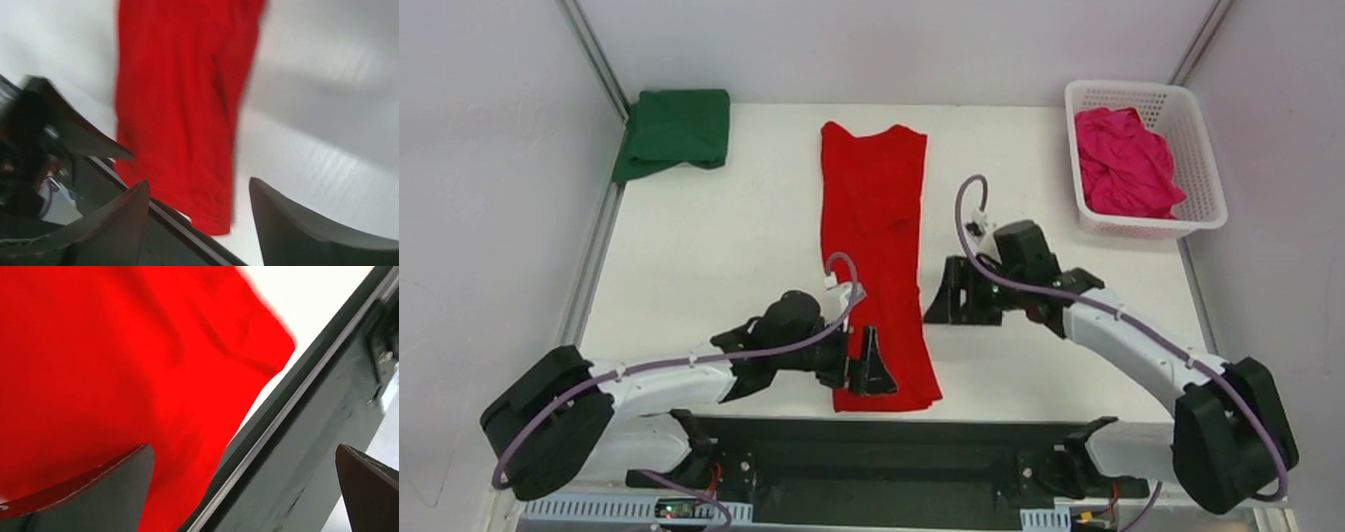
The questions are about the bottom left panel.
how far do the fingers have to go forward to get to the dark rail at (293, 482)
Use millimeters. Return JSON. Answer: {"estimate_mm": 50}
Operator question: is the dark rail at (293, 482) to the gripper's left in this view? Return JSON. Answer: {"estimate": false}
